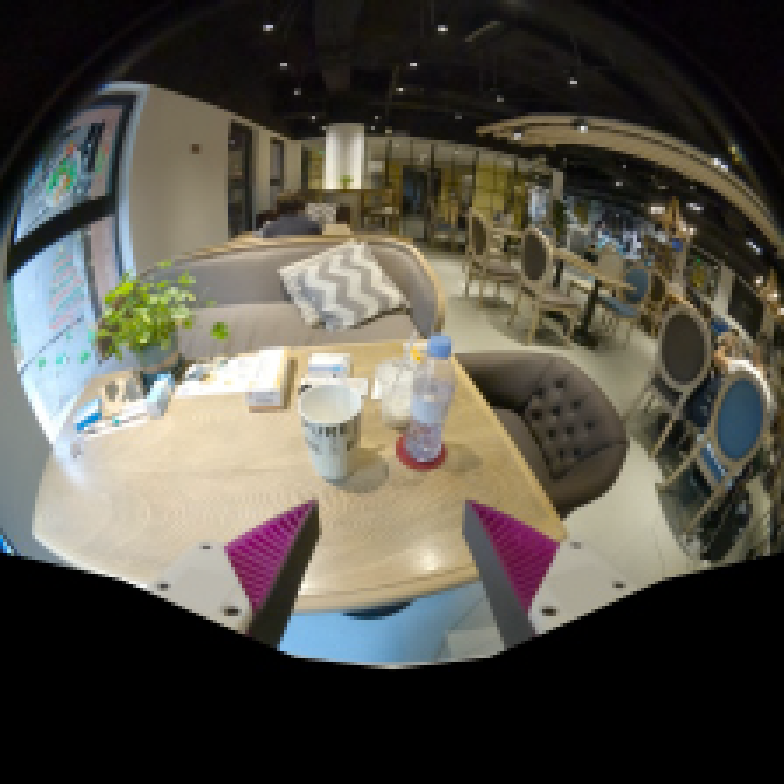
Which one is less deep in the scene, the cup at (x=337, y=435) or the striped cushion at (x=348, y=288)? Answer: the cup
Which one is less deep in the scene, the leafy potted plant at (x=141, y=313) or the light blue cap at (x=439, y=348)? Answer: the light blue cap
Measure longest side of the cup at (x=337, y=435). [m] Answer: 0.140 m
